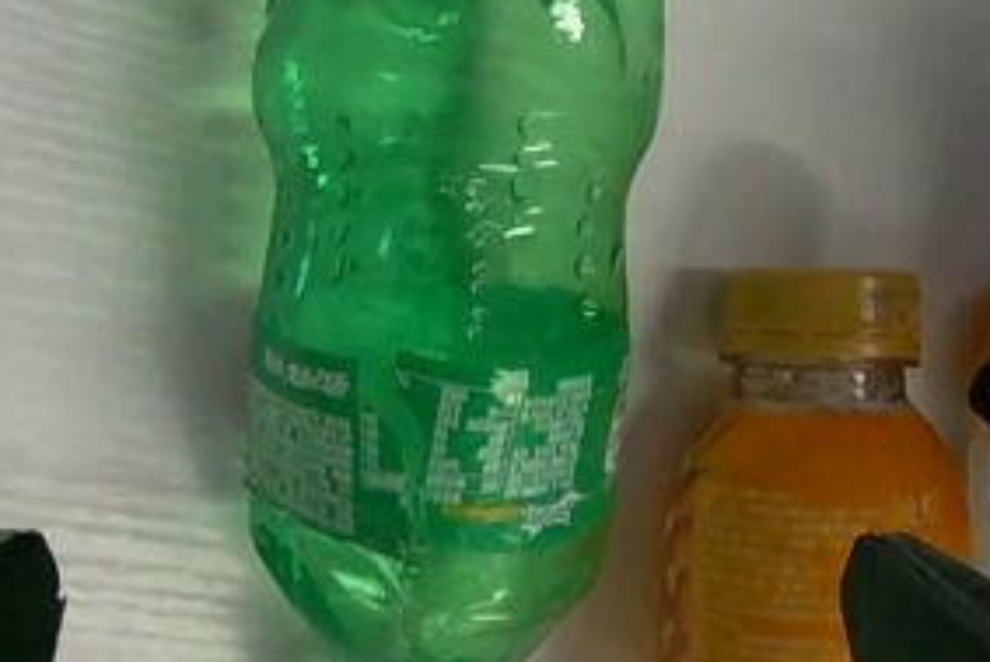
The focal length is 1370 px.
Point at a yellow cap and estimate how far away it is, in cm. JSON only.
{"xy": [781, 316], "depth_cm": 26.5}
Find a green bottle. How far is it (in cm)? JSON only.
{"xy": [456, 75], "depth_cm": 19.0}
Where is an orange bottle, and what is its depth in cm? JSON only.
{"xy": [820, 457], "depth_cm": 26.0}
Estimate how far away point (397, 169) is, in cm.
19.2
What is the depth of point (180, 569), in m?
0.246
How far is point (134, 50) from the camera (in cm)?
21.2
